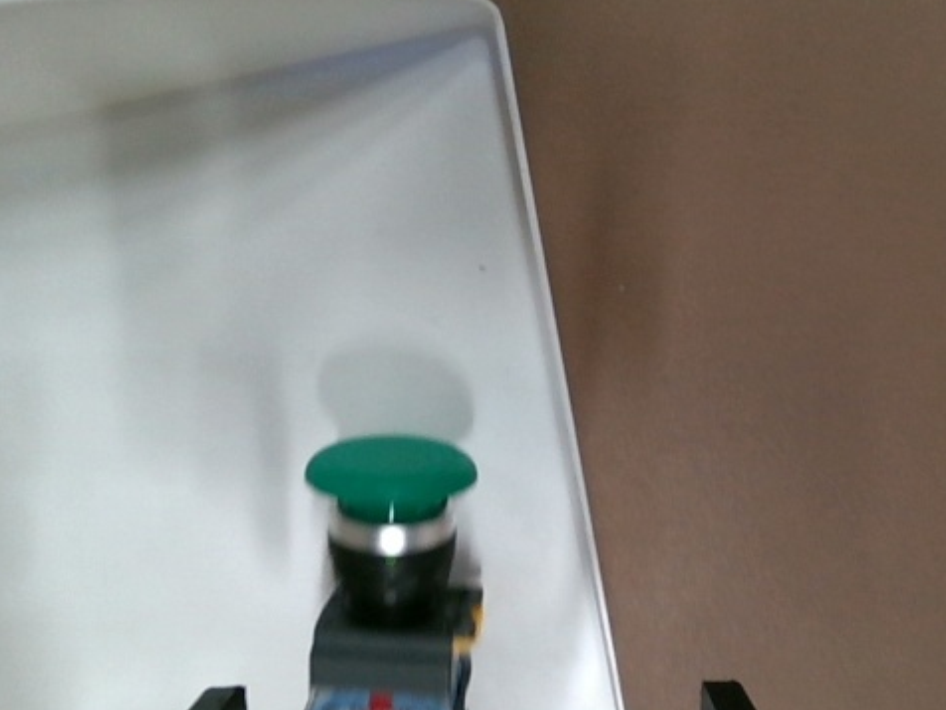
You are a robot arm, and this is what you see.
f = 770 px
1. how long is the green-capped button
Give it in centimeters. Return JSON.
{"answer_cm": 4.1}
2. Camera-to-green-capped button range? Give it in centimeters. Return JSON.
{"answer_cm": 18.3}
